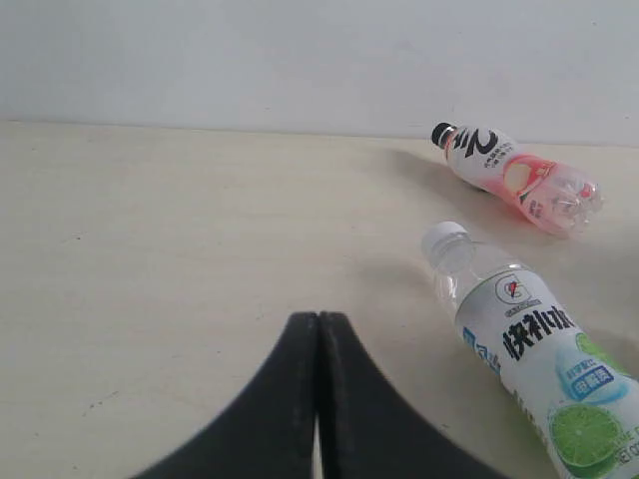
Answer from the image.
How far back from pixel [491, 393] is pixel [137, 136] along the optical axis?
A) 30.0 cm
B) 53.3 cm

A)

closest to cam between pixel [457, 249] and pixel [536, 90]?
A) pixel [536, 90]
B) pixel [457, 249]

B)

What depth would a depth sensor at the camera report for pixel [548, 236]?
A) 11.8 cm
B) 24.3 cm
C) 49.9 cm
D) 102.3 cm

C)

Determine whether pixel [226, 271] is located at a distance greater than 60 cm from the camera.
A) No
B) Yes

A)

